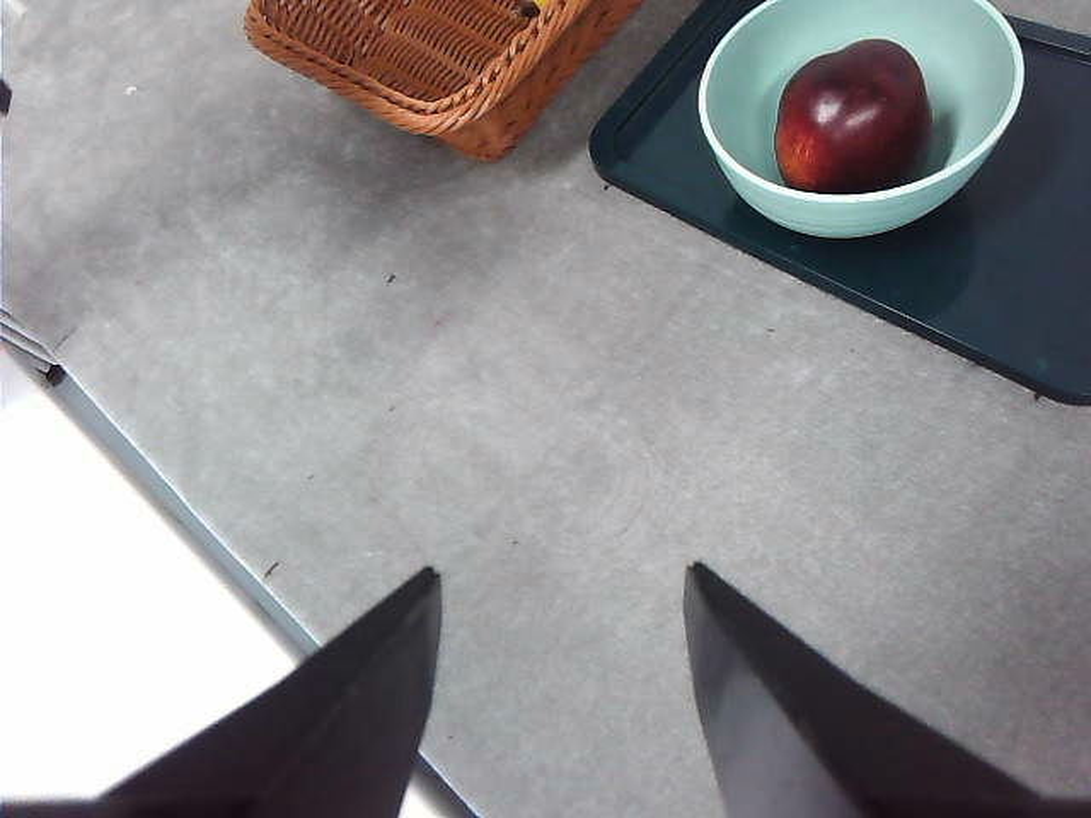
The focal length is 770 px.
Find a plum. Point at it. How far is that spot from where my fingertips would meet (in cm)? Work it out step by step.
Where the fingertips would meet: at (565, 591), depth ≈ 12.3 cm
Plum: at (854, 113), depth ≈ 29.9 cm
Forward = object depth − fingertip depth = 29.9 − 12.3 = 17.6 cm
Right of the fingertips ≈ 11.4 cm
Down from the fingertips ≈ -14.3 cm
Total distance = √(forward² + right² + down²) = √(17.6² + 11.4² + (-14.3)²) = 25.4 cm
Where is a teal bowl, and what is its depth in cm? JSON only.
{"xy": [861, 201], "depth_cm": 28.4}
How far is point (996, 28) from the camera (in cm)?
29.7
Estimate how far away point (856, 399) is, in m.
0.311
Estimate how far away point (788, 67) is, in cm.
35.5
